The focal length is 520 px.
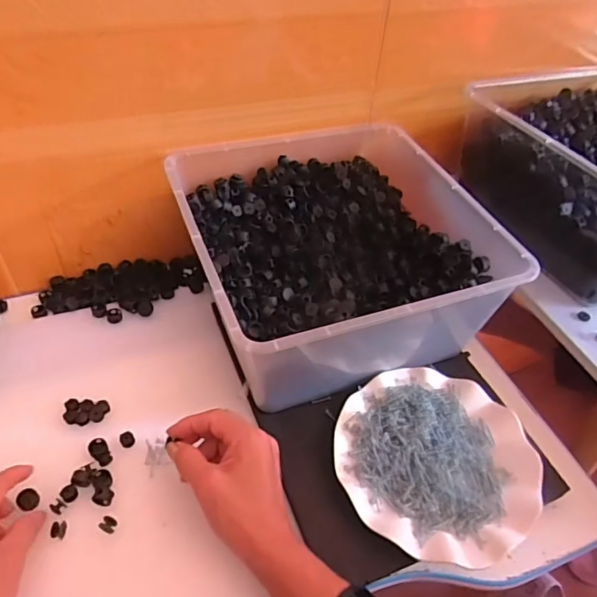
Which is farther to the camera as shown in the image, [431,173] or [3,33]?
[431,173]

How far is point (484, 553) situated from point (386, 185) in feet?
1.434

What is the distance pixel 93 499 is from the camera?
0.449 m

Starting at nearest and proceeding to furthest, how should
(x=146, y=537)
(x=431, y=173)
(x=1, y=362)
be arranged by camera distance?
(x=146, y=537) < (x=1, y=362) < (x=431, y=173)

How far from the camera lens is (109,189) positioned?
584 mm

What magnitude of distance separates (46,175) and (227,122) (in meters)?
0.200

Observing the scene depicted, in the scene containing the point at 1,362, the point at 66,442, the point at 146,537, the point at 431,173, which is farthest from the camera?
the point at 431,173

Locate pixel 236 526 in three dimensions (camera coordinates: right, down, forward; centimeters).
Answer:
(-4.7, 17.4, 39.5)

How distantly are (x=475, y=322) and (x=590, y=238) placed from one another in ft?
0.491

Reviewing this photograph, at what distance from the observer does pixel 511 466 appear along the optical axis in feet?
1.564

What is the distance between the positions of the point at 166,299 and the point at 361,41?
374 mm

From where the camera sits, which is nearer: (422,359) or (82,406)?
(82,406)

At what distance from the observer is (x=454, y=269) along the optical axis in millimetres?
547

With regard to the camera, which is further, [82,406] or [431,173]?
[431,173]

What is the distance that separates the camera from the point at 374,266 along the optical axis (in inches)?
23.66

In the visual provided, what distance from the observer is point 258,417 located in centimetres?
52.0

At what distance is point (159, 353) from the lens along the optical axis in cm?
56.6

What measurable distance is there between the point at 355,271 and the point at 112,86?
0.322m

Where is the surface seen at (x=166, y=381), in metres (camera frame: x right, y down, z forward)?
(-0.139, 0.087, 0.544)

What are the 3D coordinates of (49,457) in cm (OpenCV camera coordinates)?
(-22.7, 14.5, 47.1)

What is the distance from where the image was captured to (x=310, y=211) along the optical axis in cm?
62.4

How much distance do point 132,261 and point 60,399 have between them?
20.9 cm

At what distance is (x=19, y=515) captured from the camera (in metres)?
0.429
